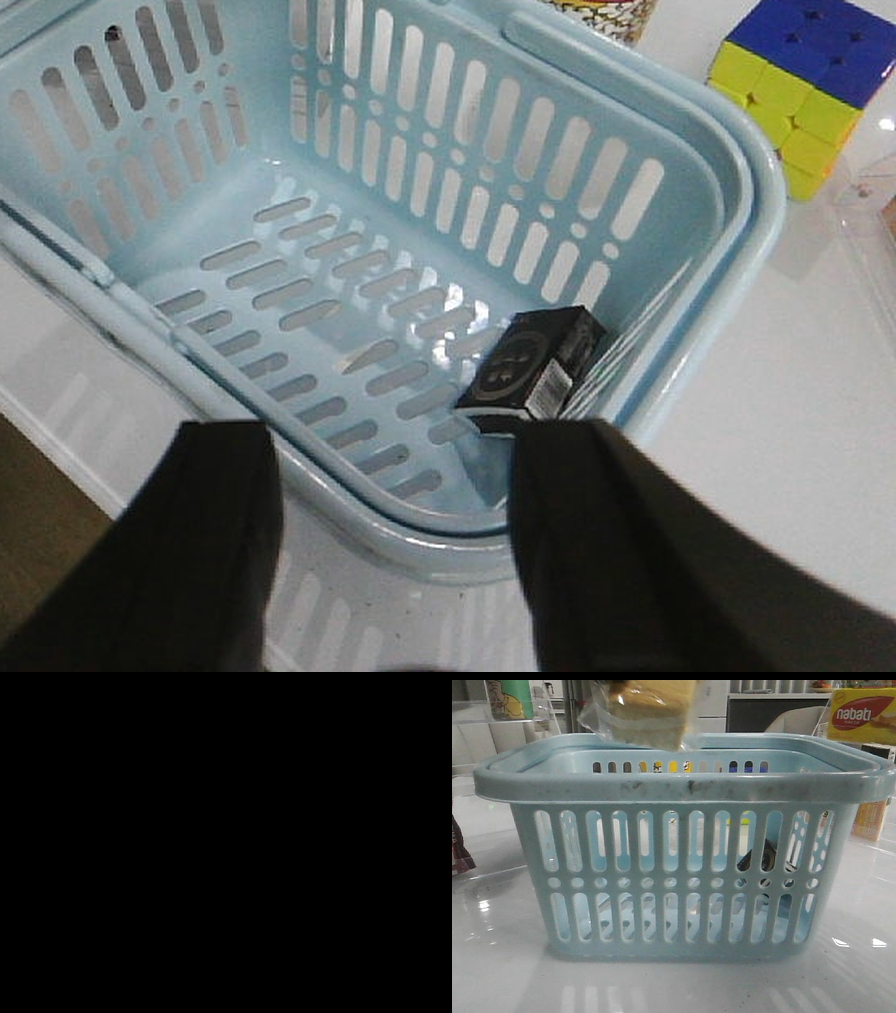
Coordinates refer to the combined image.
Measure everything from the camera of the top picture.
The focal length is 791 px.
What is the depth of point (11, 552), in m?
1.186
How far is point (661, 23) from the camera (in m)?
0.631
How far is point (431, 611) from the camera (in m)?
0.391
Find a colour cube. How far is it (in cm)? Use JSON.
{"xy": [808, 68], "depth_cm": 47.4}
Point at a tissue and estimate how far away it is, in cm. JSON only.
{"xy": [534, 366], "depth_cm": 39.8}
